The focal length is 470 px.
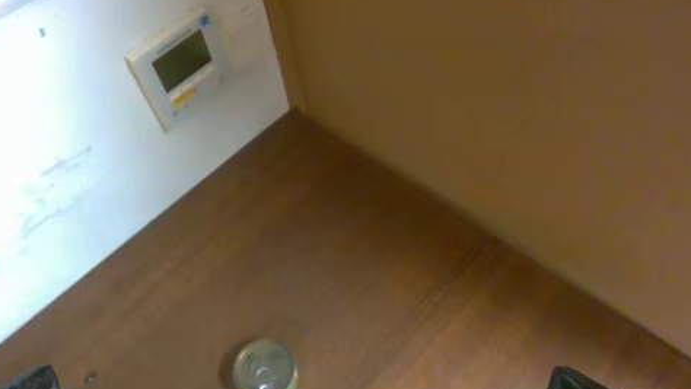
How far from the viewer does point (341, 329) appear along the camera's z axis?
61.5 cm

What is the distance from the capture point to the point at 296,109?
0.857 metres

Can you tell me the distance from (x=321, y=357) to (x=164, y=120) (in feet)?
1.257

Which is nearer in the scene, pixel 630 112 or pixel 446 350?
pixel 630 112

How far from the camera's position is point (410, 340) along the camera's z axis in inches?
23.75

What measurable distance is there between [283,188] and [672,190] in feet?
1.637

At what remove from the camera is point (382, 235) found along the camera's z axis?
69.6 cm

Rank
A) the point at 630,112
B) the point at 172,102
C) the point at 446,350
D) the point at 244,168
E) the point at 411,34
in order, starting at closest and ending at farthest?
1. the point at 630,112
2. the point at 411,34
3. the point at 446,350
4. the point at 172,102
5. the point at 244,168

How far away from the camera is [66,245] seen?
63.0cm

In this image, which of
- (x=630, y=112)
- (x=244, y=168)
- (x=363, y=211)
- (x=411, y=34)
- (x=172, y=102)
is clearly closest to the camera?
(x=630, y=112)

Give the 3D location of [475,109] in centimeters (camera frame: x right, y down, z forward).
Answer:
(14.7, -9.6, 55.9)

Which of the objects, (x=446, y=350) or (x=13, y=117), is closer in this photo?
(x=13, y=117)

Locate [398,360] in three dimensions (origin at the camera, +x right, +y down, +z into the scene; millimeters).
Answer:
(65, 207, 588)

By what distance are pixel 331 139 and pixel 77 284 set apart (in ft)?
1.518

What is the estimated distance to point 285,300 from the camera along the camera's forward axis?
2.109 ft

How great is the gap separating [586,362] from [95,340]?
0.637 m

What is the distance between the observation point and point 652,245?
51.1 cm

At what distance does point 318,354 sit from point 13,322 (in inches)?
17.40

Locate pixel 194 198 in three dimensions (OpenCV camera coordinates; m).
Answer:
(-0.247, 0.007, 0.755)

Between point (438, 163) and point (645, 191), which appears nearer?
point (645, 191)

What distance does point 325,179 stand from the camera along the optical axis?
761mm

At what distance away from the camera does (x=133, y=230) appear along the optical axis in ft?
2.347

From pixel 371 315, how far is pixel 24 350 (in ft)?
1.607
